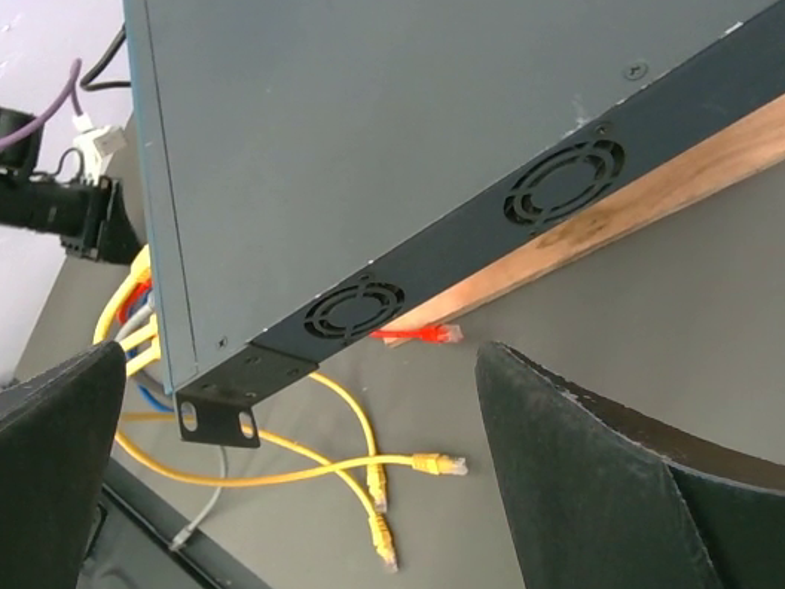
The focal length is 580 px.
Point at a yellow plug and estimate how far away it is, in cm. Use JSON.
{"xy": [431, 463], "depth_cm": 45.0}
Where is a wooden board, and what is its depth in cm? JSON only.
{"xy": [750, 146], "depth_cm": 39.9}
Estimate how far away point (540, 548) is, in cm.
10.9
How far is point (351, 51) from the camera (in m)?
0.218
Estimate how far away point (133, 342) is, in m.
0.298
